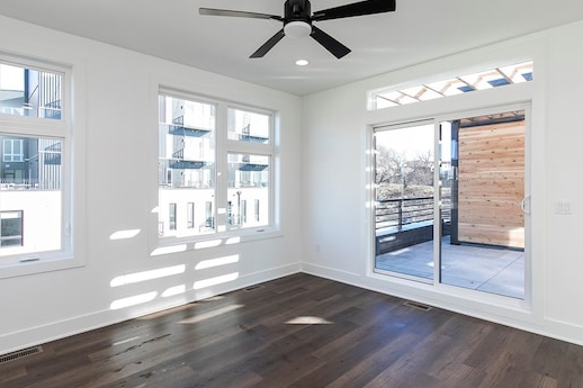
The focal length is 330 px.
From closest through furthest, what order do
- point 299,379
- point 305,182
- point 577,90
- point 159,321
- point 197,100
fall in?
1. point 299,379
2. point 577,90
3. point 159,321
4. point 197,100
5. point 305,182

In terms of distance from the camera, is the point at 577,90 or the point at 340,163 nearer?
the point at 577,90

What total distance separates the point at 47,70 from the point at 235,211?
2.61 metres

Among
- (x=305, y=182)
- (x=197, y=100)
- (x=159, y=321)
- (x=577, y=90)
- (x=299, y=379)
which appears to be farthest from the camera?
(x=305, y=182)

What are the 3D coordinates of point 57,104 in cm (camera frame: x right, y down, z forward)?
(-227, -88, 324)

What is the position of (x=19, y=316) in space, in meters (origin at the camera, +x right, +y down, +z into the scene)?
(-2.36, 1.07, 2.95)

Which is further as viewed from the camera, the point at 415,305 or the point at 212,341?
the point at 415,305

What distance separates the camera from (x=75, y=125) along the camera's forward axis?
3.20 metres

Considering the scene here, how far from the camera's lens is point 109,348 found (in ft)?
9.61

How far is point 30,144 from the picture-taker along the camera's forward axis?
311 centimetres

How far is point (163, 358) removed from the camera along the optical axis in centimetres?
274

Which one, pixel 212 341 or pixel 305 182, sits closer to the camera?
pixel 212 341

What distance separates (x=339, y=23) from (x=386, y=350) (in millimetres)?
2881

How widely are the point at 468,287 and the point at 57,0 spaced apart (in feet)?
15.7

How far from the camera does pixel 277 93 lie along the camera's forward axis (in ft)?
16.4

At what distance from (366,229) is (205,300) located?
229cm

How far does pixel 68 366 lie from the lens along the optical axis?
8.70 ft

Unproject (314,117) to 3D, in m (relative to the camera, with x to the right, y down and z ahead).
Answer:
(0.37, -1.21, 5.15)

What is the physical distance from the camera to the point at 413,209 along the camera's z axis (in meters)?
4.31

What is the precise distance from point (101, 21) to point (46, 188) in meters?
1.64

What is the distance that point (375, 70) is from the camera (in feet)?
13.4

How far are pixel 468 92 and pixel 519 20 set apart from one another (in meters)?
0.82

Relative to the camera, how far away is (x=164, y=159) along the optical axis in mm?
3951
